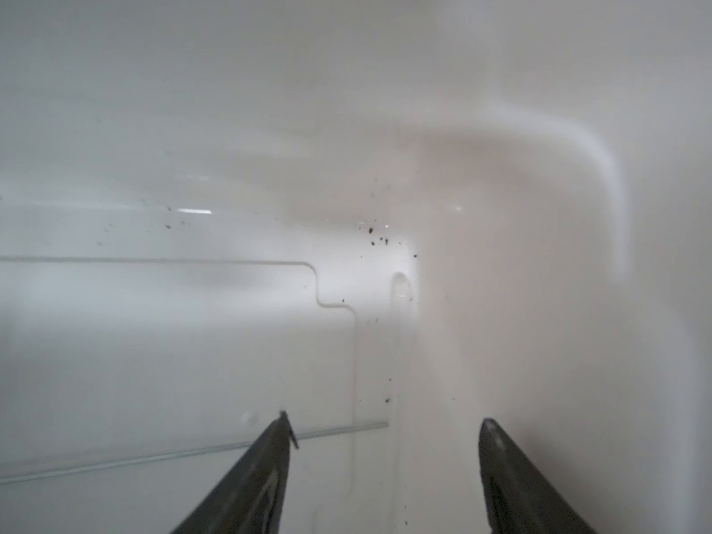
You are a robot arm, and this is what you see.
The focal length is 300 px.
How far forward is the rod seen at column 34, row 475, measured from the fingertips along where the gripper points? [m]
Approx. 0.010 metres.
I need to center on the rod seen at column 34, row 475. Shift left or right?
The answer is left.
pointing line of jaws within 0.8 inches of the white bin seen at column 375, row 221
no
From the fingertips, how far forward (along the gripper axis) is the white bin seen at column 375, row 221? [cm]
Roughly 8.6 centimetres ahead of the tips.
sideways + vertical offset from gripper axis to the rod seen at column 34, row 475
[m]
Shift 0.134 metres left and 0.032 metres down.
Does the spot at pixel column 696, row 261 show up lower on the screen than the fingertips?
No.
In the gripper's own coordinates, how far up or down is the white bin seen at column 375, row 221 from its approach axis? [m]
Move 0.038 metres up.
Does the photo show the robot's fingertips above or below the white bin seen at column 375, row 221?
In the photo, the robot's fingertips are below the white bin seen at column 375, row 221.
